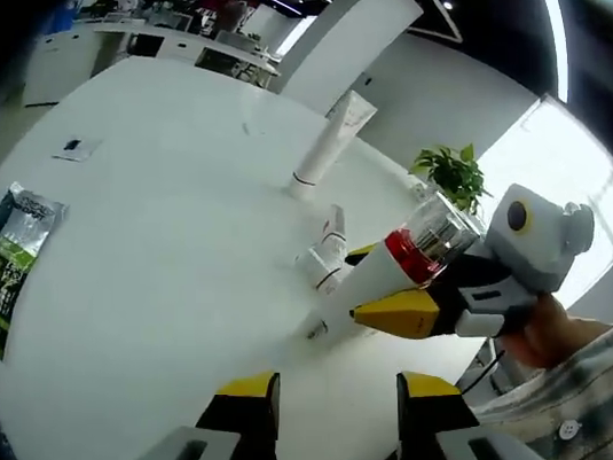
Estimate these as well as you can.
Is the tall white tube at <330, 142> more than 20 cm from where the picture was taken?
Yes
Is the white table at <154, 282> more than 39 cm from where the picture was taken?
No
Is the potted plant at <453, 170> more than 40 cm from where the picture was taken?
Yes
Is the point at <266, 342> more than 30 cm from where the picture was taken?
No
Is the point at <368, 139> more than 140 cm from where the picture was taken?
Yes
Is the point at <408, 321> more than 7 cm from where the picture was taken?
Yes
